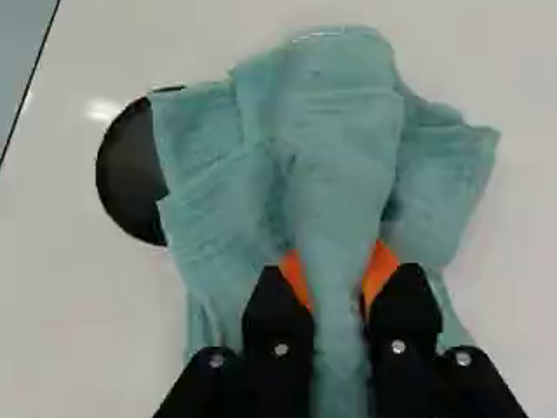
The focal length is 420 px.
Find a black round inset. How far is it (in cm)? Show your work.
Pixel: (133, 187)
Endpoints: (117, 117), (143, 240)
Span in the image = sqrt((143 - 117)^2 + (240 - 117)^2) = 126 px
True span: about 7.0 cm
Depth = focal length * true span / span in the image = 420 * 7.0 / 126 = 23.3 cm
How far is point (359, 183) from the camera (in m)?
0.145
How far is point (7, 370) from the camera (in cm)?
20.4
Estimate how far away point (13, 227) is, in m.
0.219
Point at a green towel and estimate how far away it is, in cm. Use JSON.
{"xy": [342, 178], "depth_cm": 14.4}
